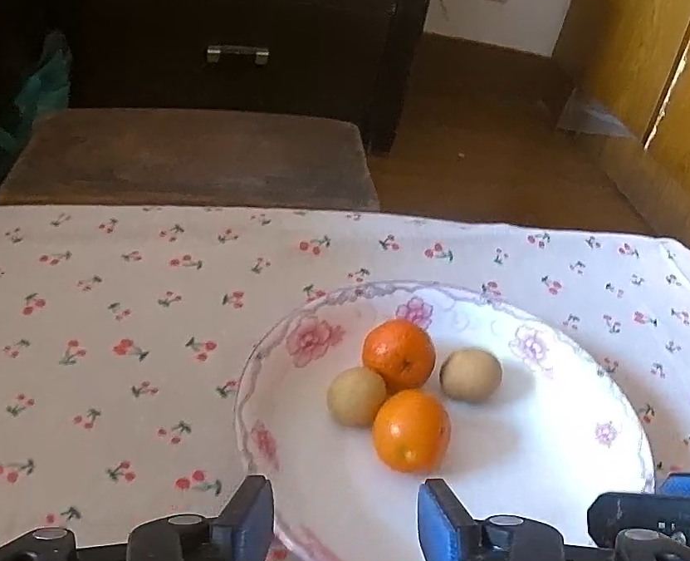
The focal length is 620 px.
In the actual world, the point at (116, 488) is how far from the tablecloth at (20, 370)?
roughly 86 mm
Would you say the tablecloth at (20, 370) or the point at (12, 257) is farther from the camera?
the point at (12, 257)
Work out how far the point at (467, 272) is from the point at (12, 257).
roughly 287 mm
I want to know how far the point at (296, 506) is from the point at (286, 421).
roughly 46 mm
